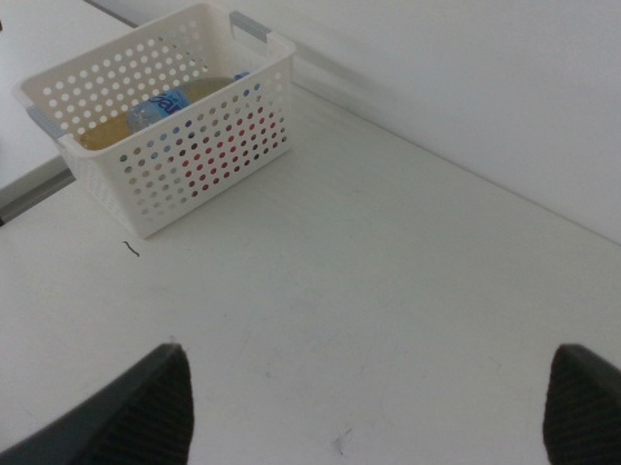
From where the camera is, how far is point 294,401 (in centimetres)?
52.8

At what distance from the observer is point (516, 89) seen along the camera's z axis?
23.99 inches

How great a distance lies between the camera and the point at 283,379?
54.4 centimetres

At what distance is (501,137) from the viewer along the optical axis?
65.9cm

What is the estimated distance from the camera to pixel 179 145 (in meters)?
0.613

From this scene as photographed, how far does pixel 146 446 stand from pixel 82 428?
0.015m

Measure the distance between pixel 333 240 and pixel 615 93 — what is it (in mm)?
316

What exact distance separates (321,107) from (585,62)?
0.377m

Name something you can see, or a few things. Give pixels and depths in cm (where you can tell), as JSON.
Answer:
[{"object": "water bottle", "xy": [163, 106]}, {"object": "dustbin", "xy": [184, 187], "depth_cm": 65.9}, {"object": "yellow bottle", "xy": [119, 128]}]

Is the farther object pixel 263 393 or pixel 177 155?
pixel 177 155

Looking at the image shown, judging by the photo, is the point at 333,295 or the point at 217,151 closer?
the point at 333,295

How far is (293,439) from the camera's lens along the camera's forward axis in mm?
504

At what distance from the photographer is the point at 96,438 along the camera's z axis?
82mm

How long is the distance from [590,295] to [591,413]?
0.548m

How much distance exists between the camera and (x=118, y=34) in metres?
0.986

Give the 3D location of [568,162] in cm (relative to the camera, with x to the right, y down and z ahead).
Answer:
(27.5, -7.5, 61.8)

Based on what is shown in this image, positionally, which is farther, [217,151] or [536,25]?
[217,151]

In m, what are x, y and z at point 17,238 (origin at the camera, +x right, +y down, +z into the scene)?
(-0.336, 0.007, 0.686)
